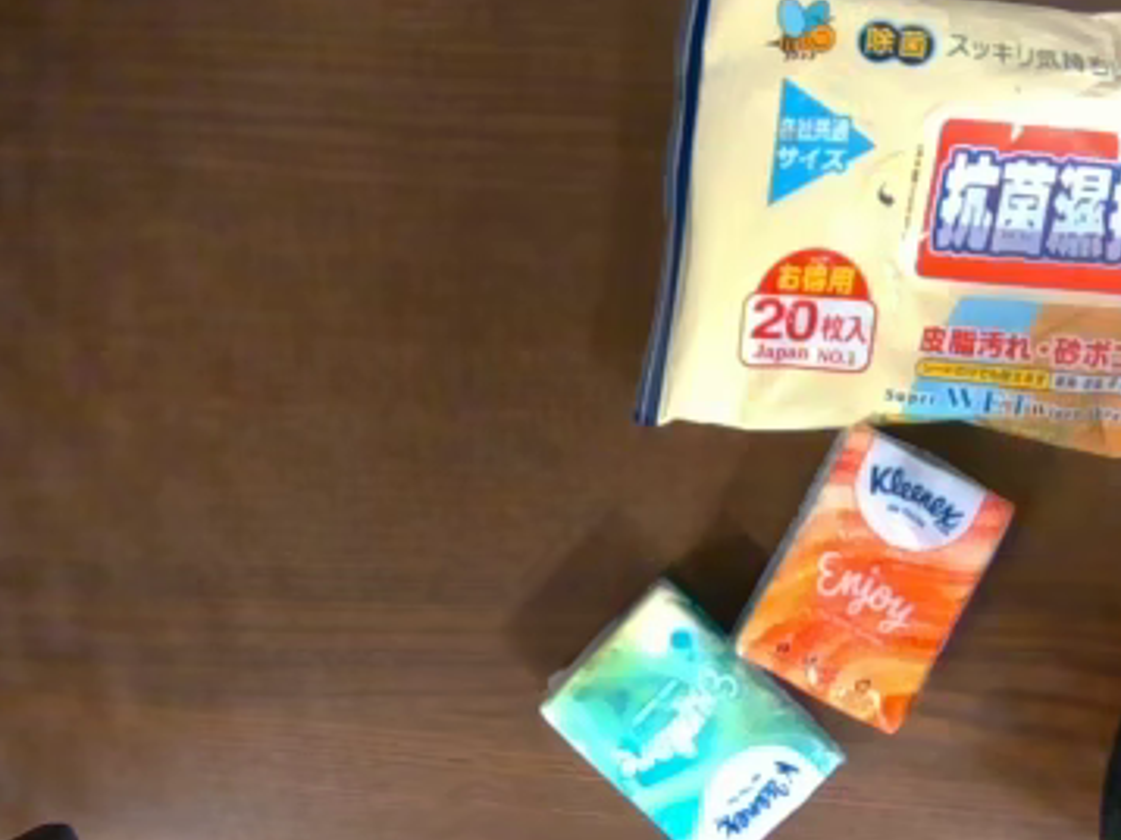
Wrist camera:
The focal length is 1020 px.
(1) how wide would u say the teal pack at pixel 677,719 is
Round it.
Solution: 2 inches.
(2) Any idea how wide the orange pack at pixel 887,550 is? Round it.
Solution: 2 inches.
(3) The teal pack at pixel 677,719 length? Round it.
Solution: 3 inches.
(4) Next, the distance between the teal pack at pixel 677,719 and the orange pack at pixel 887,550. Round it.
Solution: 3 inches.
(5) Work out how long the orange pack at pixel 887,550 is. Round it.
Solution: 3 inches.
